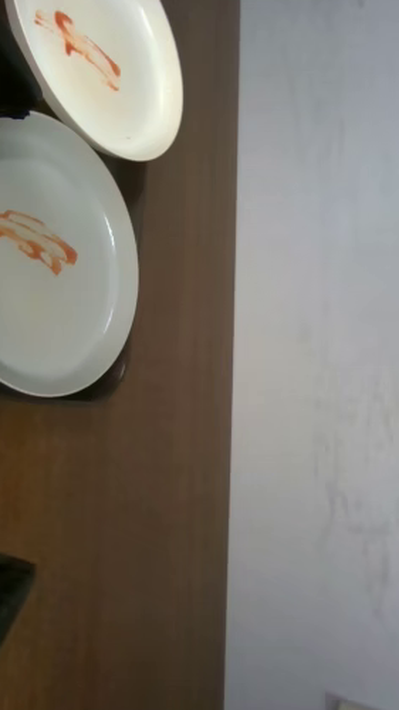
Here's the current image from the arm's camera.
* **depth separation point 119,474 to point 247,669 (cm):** 18.6
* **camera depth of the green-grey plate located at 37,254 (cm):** 31.4
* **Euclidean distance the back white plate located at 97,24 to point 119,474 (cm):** 37.6
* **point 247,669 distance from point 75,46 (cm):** 69.4
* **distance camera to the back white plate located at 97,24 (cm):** 35.7
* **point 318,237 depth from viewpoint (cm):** 58.9
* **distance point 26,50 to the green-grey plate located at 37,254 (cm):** 13.3
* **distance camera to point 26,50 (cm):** 28.7
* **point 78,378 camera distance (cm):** 33.6
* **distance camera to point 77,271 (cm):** 34.7
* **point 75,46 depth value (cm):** 33.8
